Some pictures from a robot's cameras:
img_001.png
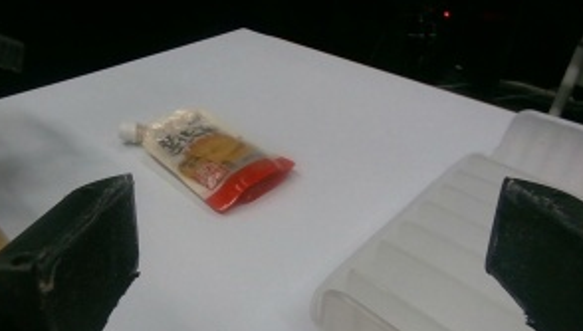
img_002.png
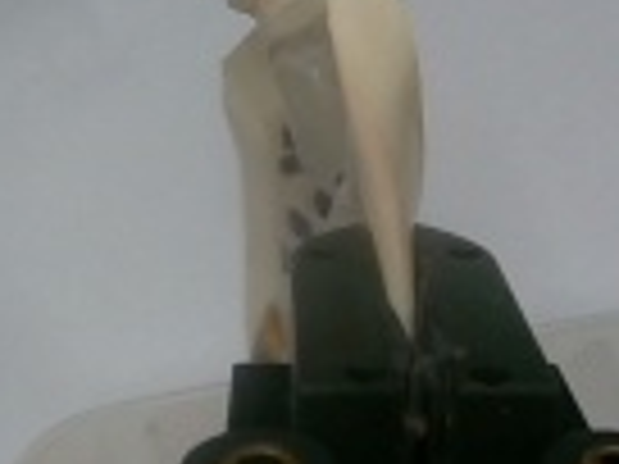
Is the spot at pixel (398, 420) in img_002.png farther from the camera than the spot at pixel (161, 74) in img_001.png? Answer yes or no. No
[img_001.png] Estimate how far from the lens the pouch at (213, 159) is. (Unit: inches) 14.9
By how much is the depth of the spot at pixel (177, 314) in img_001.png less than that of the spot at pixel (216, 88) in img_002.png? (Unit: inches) 2.9
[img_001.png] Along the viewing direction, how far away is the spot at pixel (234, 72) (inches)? 23.4
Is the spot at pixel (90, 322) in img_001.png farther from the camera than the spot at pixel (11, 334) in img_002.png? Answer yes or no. No
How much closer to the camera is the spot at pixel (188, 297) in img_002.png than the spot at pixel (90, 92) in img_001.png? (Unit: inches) 9.3
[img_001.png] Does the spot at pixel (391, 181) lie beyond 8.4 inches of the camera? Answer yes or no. Yes
